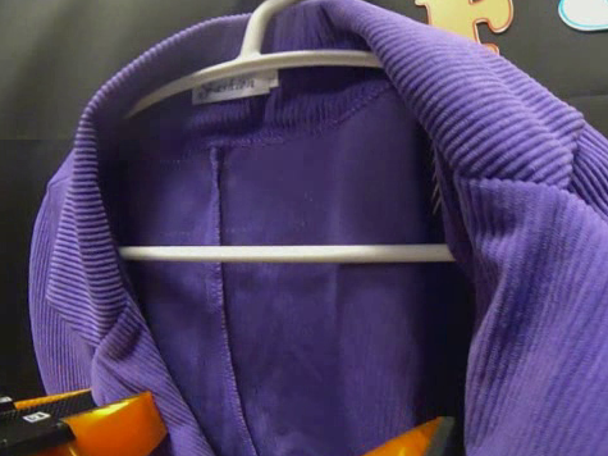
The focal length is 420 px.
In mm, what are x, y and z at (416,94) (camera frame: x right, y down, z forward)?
(35, -53, 132)

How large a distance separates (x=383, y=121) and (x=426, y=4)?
886 mm

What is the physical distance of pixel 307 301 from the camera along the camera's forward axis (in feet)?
0.67

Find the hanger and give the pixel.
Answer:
(291, 254)

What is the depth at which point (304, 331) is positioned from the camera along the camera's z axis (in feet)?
0.69

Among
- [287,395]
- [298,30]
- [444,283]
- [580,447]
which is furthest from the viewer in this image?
[287,395]

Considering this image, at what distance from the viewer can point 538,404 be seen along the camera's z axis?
91 mm

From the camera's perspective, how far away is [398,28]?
143 mm

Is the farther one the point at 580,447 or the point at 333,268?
the point at 333,268

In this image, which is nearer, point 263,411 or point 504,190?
point 504,190

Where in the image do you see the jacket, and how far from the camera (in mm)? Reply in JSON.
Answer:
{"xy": [560, 283], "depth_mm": 98}

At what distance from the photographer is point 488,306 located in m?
0.12

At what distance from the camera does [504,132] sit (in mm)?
114

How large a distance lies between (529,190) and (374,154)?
83 millimetres

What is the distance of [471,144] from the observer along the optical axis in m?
0.12

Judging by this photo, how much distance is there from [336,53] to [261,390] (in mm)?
205

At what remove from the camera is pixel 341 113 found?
19.2cm

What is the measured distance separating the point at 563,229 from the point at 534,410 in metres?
0.06

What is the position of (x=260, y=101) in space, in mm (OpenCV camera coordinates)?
(-28, -71, 206)
